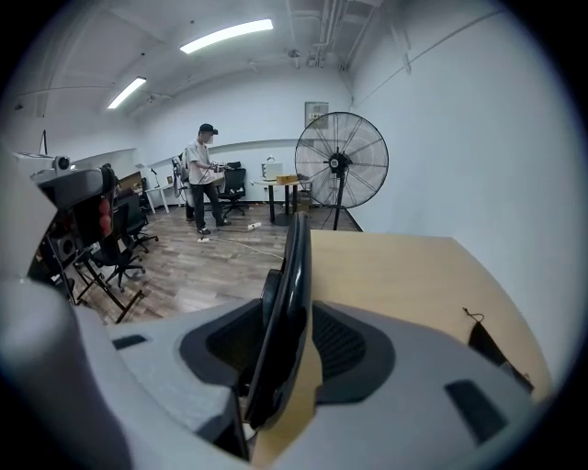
<question>Please report the distance between the lens and pixel (217, 234). Use metres. Digits only.</question>
<answer>2.20</answer>
<question>From the camera, how far is pixel (321, 231)? Use metres. Digits only.</question>
<answer>0.66</answer>
<question>does pixel (229, 207) sit further than 6 m away from the lens</question>
<answer>No.</answer>
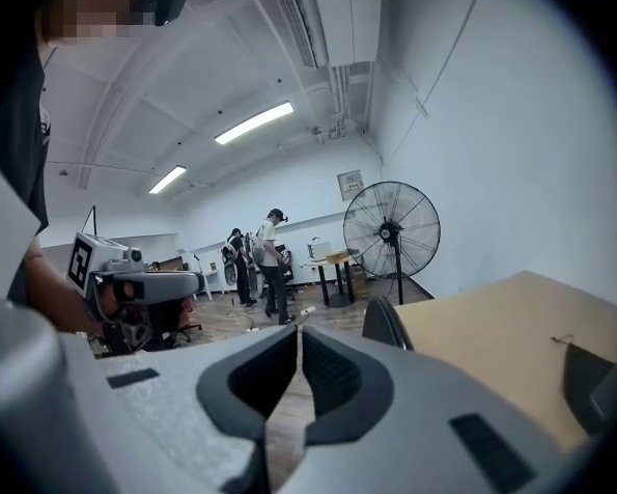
<question>Please report the distance between the lens and pixel (395, 246). Use metres. Digits only.</question>
<answer>1.24</answer>
<question>From the camera, how far is pixel (198, 135)? Use metres. Digits only.</question>
<answer>2.21</answer>
<question>does pixel (321, 250) sit further than 5 m away from the lens</question>
<answer>No.</answer>
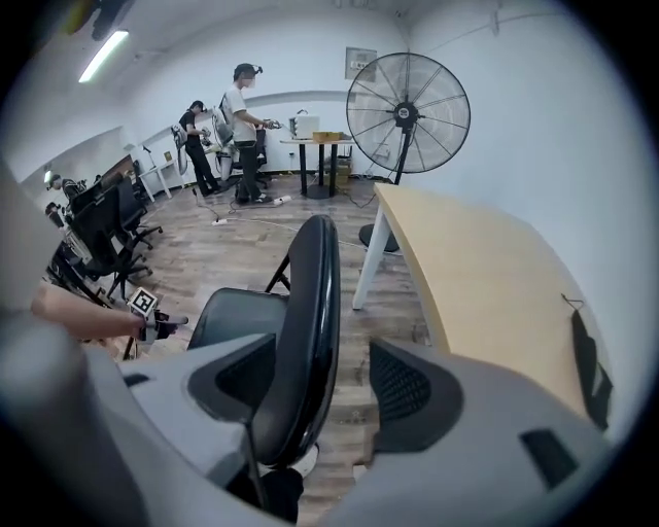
<question>Please report the distance between the lens and pixel (409, 151). Use metres. Digits only.</question>
<answer>0.85</answer>
<question>From the camera, how far is pixel (309, 168)? Use metres. Digits only.</question>
<answer>2.77</answer>
<question>does pixel (199, 196) sit further than 5 m away from the lens</question>
<answer>No.</answer>
